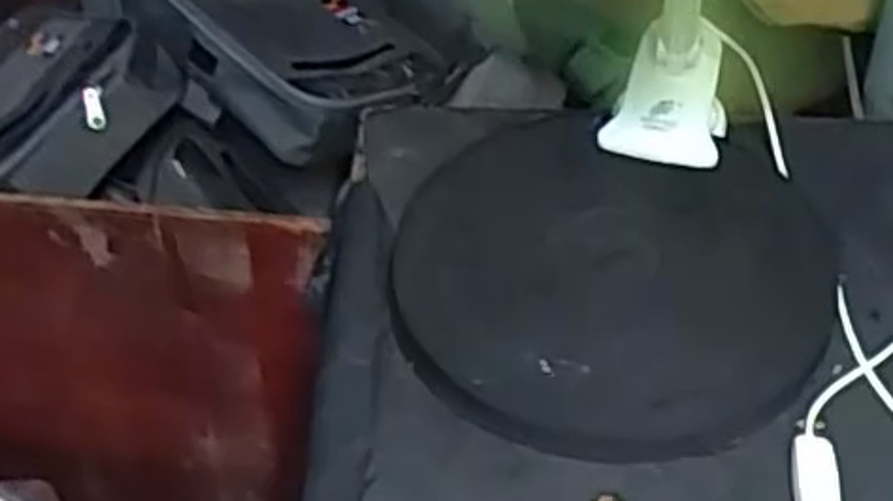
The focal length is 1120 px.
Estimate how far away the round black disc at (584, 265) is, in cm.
71.5
